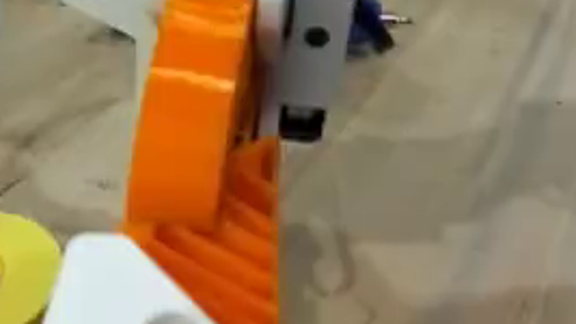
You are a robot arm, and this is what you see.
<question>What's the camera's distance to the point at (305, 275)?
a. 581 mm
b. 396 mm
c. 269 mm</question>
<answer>b</answer>
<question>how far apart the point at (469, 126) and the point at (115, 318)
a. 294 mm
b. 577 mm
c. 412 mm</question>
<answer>c</answer>
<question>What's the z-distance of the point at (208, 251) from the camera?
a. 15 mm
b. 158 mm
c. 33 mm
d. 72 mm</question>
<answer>b</answer>
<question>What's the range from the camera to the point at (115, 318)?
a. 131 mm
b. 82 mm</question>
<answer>a</answer>
